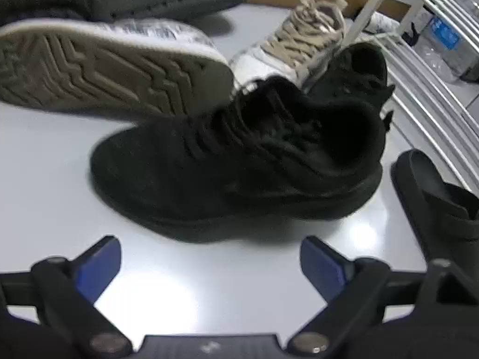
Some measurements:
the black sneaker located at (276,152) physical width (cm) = 10.7
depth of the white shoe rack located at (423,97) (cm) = 64.3
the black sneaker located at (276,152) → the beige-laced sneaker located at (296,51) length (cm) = 23.5
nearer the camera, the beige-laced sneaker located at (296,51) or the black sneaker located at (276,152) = black sneaker
